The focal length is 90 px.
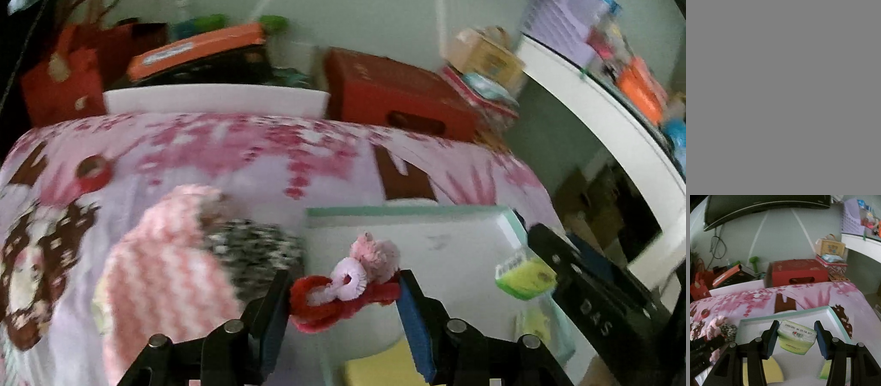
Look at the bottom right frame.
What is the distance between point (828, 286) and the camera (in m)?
0.398

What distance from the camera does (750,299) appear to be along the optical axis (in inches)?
14.83

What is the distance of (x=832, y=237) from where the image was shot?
1.787ft

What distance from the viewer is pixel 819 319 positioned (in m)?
0.254

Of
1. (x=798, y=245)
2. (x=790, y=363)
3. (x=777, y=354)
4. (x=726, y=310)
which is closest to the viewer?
(x=790, y=363)

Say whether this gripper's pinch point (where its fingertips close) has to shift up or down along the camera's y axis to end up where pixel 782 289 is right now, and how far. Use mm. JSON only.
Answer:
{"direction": "up", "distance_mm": 52}

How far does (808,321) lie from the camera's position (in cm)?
25.3

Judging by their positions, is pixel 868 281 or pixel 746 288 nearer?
pixel 746 288

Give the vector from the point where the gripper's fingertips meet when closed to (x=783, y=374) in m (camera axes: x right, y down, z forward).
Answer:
(-0.028, 0.136, 0.013)

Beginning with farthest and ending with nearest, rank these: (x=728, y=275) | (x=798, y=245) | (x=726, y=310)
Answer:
(x=798, y=245) > (x=728, y=275) > (x=726, y=310)

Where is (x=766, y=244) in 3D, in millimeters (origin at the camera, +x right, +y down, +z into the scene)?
(-147, -348, 621)

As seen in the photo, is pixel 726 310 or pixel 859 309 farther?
pixel 726 310

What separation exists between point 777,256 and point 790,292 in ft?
1.331

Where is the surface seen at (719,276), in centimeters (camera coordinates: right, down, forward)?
(-38.8, -8.9, 42.3)

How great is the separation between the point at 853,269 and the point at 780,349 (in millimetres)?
999

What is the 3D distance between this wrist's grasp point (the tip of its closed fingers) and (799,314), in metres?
0.144

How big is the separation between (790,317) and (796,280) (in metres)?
0.276

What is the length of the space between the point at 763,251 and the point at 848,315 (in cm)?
67.7

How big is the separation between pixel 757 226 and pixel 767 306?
23.55 inches

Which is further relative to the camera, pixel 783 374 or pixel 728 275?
pixel 728 275

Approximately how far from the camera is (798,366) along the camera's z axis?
15.0 centimetres

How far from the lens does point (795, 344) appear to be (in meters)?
0.091

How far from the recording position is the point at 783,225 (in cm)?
54.4

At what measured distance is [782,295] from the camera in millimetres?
377

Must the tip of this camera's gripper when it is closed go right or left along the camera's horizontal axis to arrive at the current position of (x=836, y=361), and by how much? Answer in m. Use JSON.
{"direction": "right", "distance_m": 0.018}

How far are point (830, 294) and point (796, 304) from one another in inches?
6.00

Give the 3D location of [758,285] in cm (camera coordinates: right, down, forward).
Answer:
(-13.9, -2.7, 44.9)
